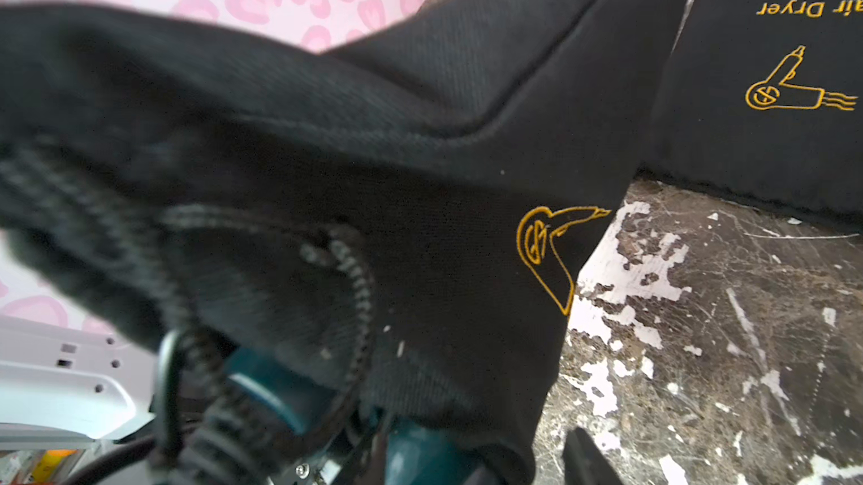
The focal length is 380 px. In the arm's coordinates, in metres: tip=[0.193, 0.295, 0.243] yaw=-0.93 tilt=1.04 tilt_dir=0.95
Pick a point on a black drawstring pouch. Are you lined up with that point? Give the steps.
Black drawstring pouch: pixel (820, 83)
Spot straight below the gripper: (504, 448)
Error right in the image ≈ 0.202 m
Error up in the image ≈ 0.250 m
Image right, in the arm's axes = (cos(yaw), sin(yaw)) = (cos(-0.93), sin(-0.93)) = (0.598, -0.802)
Image up, in the arm's axes = (-sin(yaw), cos(yaw)) = (0.802, 0.598)
Move = error right × image right + error up × image up = 0.202 × (0.598, -0.802) + 0.250 × (0.802, 0.598) = (0.321, -0.013) m
New position = tip + move = (0.193, 0.295) + (0.321, -0.013) = (0.514, 0.282) m
Distance to move = √(0.321² + (-0.013)²) = 0.321 m
Lined up (within 0.02 m)? 0.321 ≥ 0.02, so no
